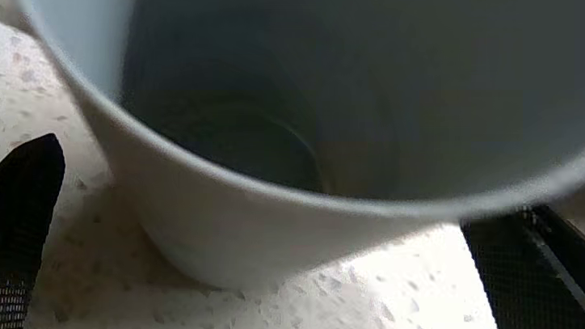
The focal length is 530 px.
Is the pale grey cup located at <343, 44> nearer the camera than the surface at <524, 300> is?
no

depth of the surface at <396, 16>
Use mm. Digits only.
106

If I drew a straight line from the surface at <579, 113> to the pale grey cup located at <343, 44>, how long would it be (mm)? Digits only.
61

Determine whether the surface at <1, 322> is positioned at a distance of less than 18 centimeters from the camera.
yes

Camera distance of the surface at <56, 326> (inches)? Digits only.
5.3

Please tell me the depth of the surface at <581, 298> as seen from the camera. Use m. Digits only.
0.082

